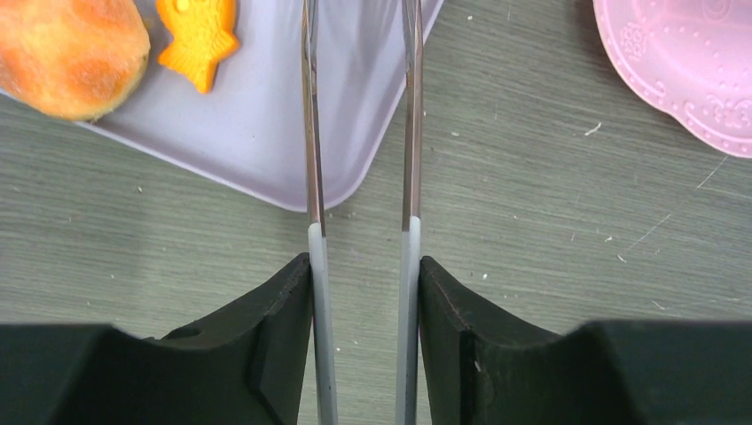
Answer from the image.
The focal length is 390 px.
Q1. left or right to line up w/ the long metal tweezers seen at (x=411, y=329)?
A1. Right

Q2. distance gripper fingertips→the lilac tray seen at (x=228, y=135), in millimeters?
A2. 112 millimeters

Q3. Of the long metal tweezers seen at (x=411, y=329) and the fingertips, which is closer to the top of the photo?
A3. The fingertips

